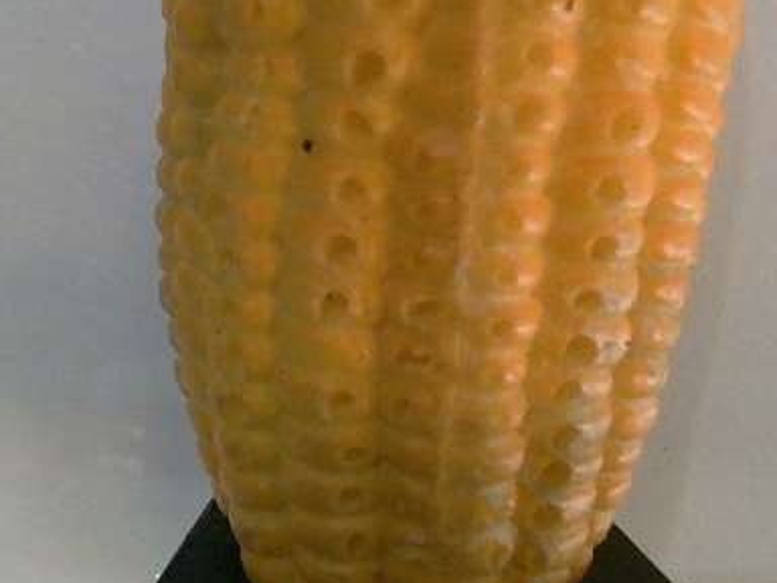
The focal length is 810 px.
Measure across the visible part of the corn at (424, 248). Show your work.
Actual span ~ 4.4 cm
Edges: (161, 240), (697, 258)
Apparent span = sqrt((697 - 161)**2 + (258 - 240)**2) = 536 px
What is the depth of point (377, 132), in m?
0.058
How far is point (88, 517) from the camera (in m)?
0.125
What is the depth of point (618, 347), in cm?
6.2
